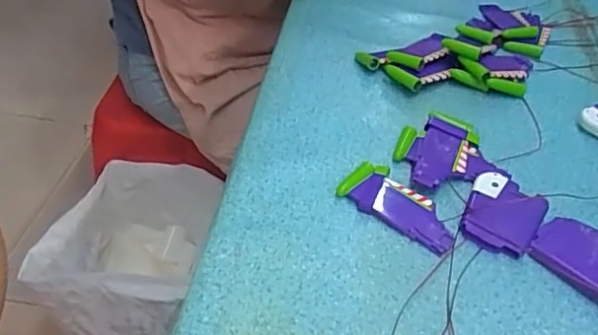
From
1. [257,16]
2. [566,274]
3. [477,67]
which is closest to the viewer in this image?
[566,274]

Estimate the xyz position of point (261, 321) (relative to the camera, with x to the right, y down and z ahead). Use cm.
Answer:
(-2.3, 9.2, 32.7)

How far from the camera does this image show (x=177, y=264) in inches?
36.06

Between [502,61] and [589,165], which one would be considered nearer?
[589,165]

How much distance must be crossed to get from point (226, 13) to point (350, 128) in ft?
1.178

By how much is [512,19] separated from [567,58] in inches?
3.53

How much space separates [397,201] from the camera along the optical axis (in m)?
0.400

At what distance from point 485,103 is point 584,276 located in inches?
7.54

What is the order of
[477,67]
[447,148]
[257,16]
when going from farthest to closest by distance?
[257,16] → [477,67] → [447,148]

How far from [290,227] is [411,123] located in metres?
0.152

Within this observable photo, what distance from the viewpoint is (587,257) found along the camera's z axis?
360 millimetres

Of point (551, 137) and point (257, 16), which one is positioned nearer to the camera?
point (551, 137)

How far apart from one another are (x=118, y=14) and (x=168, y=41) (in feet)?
0.387

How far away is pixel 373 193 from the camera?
405mm

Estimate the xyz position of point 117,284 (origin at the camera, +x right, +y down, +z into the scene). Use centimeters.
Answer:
(-23.7, 15.3, 71.9)

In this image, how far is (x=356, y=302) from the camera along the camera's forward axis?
340 mm

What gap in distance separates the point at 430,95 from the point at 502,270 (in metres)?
0.197

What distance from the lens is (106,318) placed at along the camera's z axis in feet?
2.363

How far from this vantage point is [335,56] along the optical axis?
1.819 feet

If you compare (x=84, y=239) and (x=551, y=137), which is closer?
(x=551, y=137)

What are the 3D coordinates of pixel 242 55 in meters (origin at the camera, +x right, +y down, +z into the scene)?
(-0.081, -0.160, 0.781)

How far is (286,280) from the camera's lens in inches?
13.87

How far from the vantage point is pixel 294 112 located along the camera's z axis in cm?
48.2
